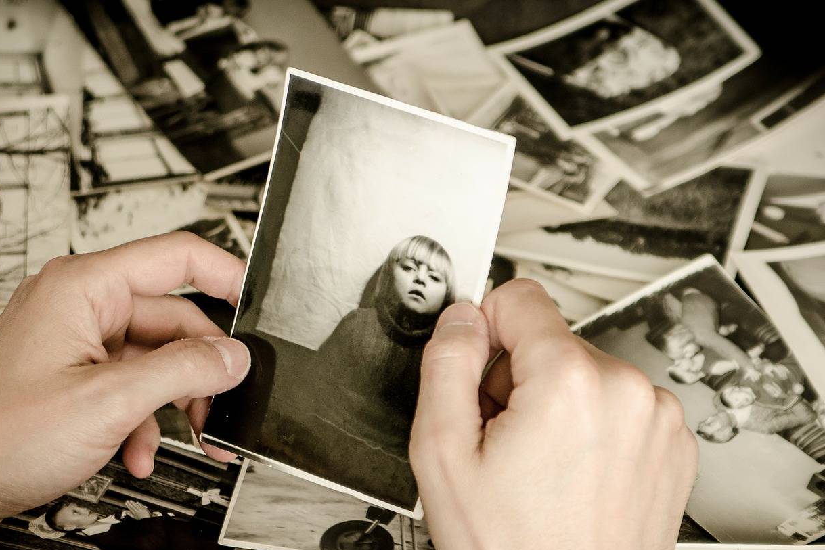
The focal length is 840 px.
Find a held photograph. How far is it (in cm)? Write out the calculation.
Position in the image: (355, 285)
Edge pixels: (308, 479), (402, 105)
Apparent size = √((402 − 308)² + (479 − 105)²) = 386 px
Physical size ≈ 12.7 cm
Distance from the camera = focal length × physical size ÷ apparent size = 840 × 12.7 ÷ 386 = 27.6 cm
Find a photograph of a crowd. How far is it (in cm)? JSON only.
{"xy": [746, 410], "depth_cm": 30.2}
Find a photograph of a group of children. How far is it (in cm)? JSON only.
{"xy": [149, 543], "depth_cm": 29.6}
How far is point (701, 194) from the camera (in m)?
0.33
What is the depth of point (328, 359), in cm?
27.8
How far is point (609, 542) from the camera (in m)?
0.24
